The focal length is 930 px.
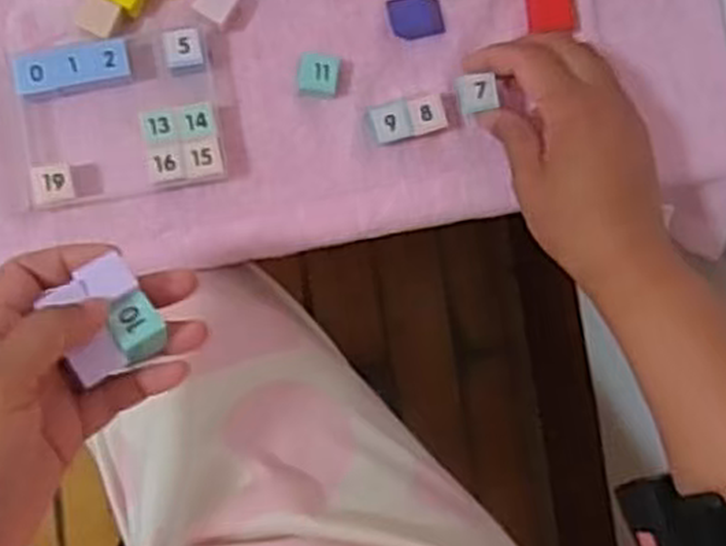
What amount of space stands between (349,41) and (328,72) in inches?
1.32

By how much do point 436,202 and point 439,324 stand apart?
1.866 ft

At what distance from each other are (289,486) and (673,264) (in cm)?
21.4

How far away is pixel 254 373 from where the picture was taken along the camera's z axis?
1.638 ft

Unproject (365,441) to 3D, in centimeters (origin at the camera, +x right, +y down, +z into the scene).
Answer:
(0.1, 9.0, 50.2)

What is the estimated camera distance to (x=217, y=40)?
1.747ft

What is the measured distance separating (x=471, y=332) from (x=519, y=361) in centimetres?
6.4

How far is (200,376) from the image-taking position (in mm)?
501

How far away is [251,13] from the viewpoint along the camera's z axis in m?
0.535

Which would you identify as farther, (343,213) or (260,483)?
(343,213)

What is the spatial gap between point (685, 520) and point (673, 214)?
237mm

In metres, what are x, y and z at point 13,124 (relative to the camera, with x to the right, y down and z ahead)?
(-0.197, -0.084, 0.507)

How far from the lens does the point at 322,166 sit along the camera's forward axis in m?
0.536

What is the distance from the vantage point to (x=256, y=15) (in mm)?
535

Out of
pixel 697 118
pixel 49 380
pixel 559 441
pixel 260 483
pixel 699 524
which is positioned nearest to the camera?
pixel 49 380

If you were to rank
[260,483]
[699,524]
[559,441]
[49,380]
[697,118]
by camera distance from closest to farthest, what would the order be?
[49,380]
[699,524]
[260,483]
[697,118]
[559,441]

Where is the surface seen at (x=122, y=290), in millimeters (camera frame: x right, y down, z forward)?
(-101, 7, 383)

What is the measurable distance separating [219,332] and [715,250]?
0.330 m

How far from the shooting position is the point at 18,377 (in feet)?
1.075

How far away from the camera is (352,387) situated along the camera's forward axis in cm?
52.8

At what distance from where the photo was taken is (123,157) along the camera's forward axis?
0.526 m

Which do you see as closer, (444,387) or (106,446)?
(106,446)

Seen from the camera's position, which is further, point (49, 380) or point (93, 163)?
point (93, 163)
